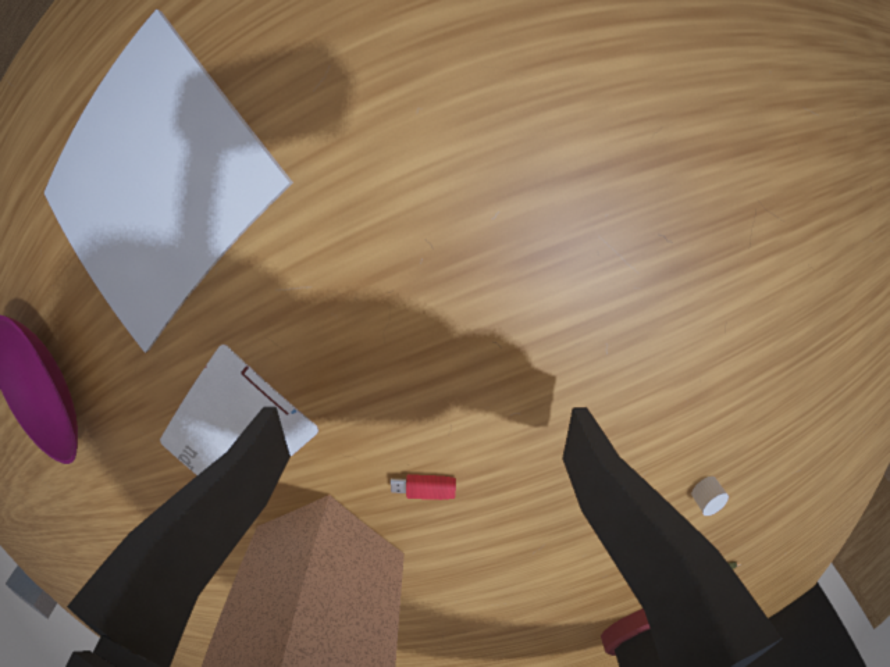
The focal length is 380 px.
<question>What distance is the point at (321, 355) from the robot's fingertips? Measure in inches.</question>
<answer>About 1.9 in from the point at (321, 355).</answer>
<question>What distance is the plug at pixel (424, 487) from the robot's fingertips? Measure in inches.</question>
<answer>About 1.4 in from the plug at pixel (424, 487).</answer>
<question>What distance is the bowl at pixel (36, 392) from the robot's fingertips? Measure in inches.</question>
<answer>About 10.4 in from the bowl at pixel (36, 392).</answer>
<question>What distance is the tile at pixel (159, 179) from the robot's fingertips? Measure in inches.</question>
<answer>About 5.4 in from the tile at pixel (159, 179).</answer>
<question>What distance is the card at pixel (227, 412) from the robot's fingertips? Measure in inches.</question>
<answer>About 3.5 in from the card at pixel (227, 412).</answer>
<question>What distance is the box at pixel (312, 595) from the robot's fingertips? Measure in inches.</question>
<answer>About 3.1 in from the box at pixel (312, 595).</answer>
